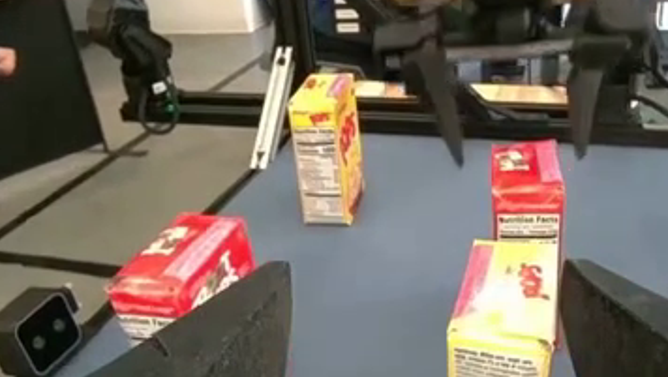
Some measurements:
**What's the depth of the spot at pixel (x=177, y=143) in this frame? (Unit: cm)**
303.8cm

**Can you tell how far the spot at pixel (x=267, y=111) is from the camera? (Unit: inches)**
28.5in

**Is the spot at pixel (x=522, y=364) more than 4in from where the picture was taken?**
yes

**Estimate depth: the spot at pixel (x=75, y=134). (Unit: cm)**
304.4cm

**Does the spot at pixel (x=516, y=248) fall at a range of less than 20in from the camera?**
yes

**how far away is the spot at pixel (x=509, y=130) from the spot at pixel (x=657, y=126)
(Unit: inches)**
6.2in

